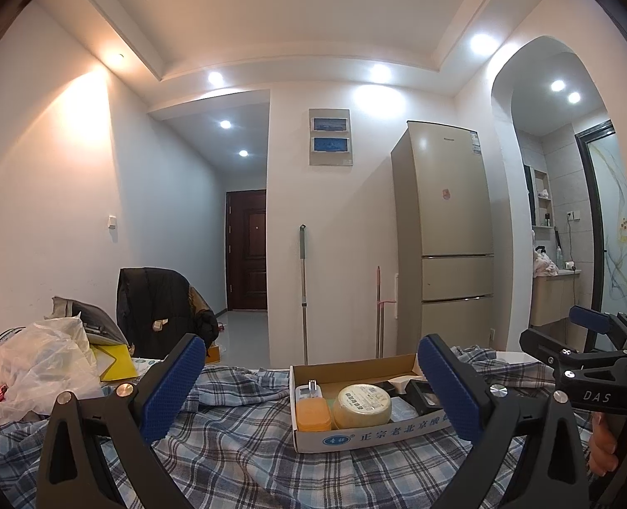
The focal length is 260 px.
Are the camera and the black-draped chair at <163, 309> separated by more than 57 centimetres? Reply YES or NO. YES.
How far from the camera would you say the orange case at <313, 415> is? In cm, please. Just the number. 26.2
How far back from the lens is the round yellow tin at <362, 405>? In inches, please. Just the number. 10.1
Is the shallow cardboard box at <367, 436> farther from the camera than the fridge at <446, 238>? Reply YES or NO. NO.
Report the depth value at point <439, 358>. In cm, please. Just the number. 8.8
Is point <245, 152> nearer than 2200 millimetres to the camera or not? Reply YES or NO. NO.
